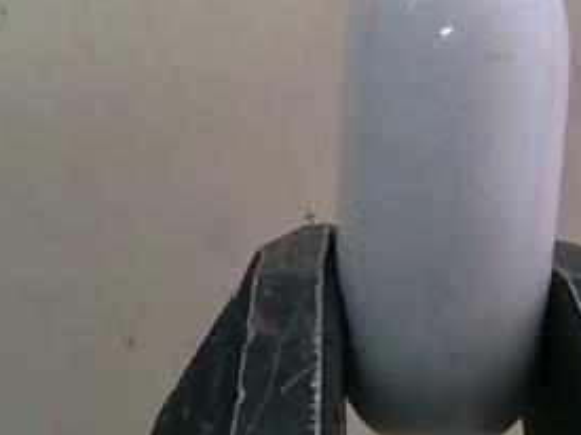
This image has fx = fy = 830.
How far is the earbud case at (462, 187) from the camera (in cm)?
8.0
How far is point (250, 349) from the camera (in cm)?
6.9
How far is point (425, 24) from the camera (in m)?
0.074
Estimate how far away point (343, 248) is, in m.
0.080
